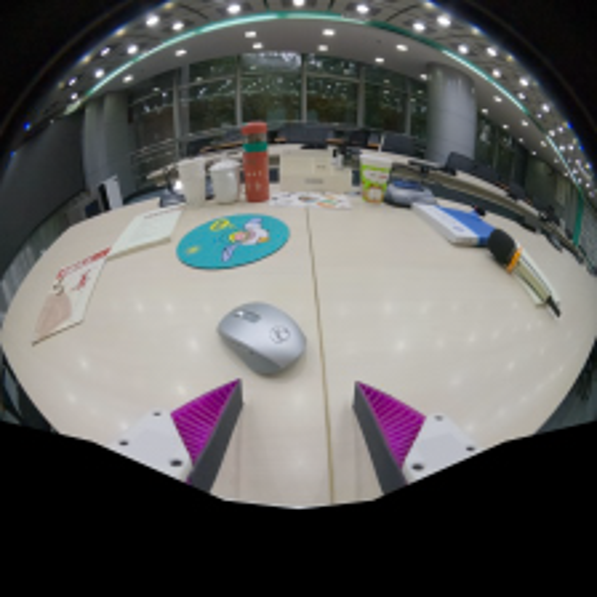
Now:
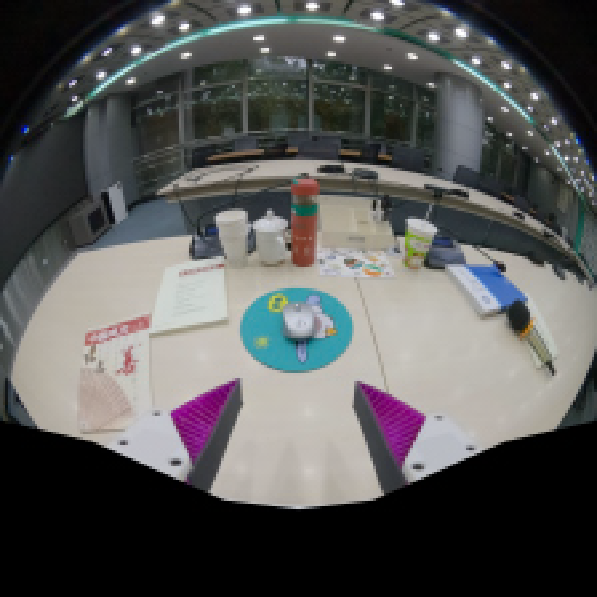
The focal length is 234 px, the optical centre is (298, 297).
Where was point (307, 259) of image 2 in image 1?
[260, 196]
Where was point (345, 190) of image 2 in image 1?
hidden
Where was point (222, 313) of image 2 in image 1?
[166, 234]
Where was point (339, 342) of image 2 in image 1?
[269, 246]
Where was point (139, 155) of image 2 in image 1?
[136, 150]
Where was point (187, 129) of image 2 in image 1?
[183, 124]
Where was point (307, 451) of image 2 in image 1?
[199, 339]
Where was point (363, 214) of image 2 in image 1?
[323, 161]
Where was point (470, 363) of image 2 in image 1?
[437, 277]
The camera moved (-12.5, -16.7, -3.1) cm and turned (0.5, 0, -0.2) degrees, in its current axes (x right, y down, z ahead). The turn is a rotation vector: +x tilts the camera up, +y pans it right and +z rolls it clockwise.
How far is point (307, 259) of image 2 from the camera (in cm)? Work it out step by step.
In image 1: (260, 196)
Lens distortion: too large to triangulate
Depth ≈ 60.4 cm
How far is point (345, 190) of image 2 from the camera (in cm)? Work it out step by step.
In image 1: hidden, so can't triangulate
Depth ≈ 156.7 cm
